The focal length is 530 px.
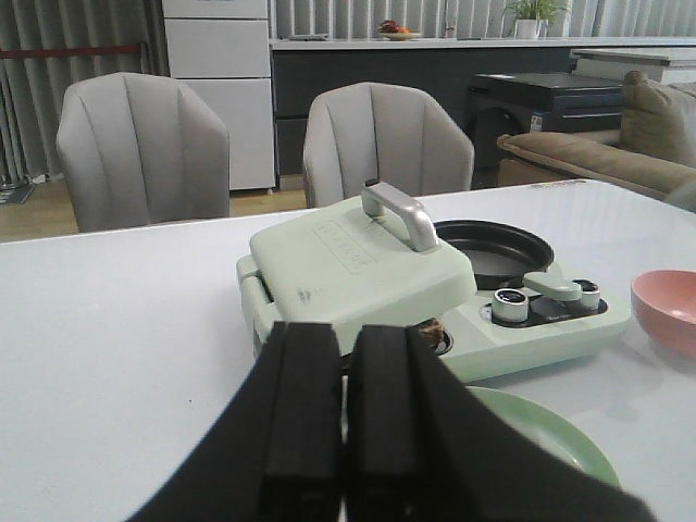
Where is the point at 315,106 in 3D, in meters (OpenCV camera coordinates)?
(-0.089, -0.352, 1.435)

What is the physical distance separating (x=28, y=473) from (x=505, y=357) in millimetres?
399

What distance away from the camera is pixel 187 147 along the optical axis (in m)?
1.696

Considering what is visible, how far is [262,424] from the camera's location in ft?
0.259

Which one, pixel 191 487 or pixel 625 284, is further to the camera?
pixel 625 284

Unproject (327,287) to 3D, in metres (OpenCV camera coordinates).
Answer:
(-0.018, 0.044, 0.462)

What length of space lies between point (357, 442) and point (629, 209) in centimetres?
105.7

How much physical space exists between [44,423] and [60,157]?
46.91 inches

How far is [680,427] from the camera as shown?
18.28 inches

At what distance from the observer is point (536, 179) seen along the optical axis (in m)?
1.856

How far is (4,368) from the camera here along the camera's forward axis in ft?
1.755

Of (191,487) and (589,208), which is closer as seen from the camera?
(191,487)

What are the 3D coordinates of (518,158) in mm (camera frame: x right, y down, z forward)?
(613, -285, 1940)

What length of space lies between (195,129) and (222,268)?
1048 mm

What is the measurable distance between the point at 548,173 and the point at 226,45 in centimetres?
210.9

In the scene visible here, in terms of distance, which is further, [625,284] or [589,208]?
[589,208]

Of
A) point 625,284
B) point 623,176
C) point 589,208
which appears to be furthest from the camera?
point 623,176

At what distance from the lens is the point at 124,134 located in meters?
1.636

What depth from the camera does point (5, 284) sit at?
69.9cm

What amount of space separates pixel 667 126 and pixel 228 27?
233.8cm

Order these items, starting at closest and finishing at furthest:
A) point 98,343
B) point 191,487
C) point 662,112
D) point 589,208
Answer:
1. point 191,487
2. point 98,343
3. point 589,208
4. point 662,112

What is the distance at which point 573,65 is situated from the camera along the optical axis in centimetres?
267.1

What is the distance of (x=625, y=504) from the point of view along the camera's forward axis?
61 mm
